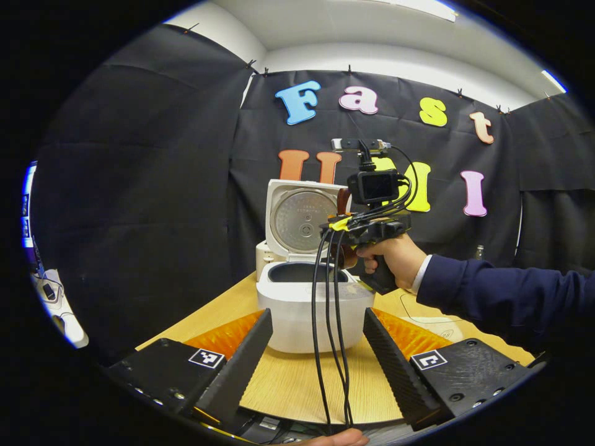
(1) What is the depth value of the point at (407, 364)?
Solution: Looks like 5.9 cm.
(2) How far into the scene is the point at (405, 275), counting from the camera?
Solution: Roughly 23.2 cm from the viewpoint.
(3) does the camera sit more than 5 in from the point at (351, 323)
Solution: Yes.
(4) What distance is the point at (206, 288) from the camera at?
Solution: I'd say 85.6 cm.
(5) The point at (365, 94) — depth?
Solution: 86.3 cm, roughly.
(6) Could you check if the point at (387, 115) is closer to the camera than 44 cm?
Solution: No.
